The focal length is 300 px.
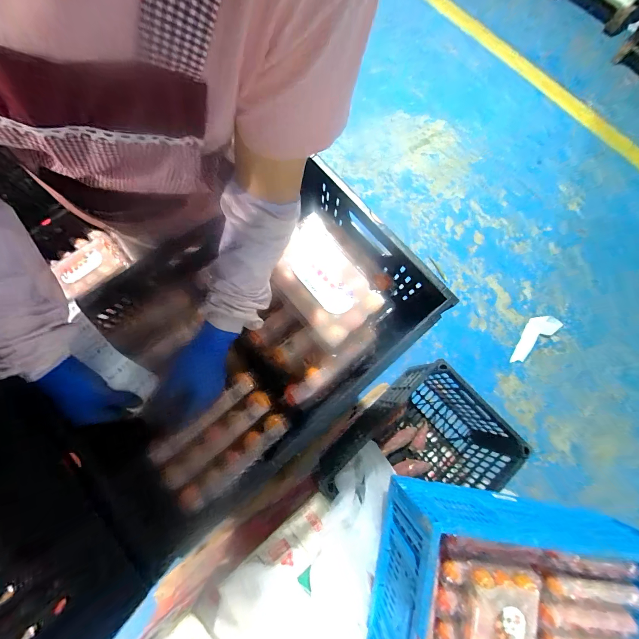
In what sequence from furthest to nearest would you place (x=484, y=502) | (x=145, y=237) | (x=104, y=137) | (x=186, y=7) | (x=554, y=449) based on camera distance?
(x=554, y=449) > (x=484, y=502) > (x=145, y=237) > (x=104, y=137) > (x=186, y=7)

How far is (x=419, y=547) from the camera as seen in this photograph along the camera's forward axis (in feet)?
1.855

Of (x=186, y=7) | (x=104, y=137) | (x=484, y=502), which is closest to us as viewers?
(x=186, y=7)

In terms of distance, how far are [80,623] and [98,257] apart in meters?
0.971

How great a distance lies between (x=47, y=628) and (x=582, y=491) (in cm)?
182.3

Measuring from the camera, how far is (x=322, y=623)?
2.257ft

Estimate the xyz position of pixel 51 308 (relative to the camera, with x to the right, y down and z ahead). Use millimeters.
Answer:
(-336, -13, 370)

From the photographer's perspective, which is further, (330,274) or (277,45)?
(330,274)

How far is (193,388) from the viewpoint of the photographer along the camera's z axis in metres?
0.485

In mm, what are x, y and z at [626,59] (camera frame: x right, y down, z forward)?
(1661, -1405, 1597)

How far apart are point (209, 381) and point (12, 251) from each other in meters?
0.289

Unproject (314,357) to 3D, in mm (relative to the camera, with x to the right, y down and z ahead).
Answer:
(-10, 74, 572)

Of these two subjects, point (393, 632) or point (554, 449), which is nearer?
point (393, 632)

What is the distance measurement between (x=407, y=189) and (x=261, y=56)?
1638 mm

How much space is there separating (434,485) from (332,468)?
10.64 inches

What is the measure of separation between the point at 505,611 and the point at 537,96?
7.404 feet

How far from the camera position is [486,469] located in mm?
870

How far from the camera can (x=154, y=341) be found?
1.762ft

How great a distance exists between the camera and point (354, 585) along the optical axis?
70.2 cm

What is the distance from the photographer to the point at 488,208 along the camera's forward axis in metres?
1.691

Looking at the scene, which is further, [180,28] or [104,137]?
[104,137]

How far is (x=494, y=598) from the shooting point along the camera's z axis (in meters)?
0.550

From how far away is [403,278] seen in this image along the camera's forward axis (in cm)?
56.2
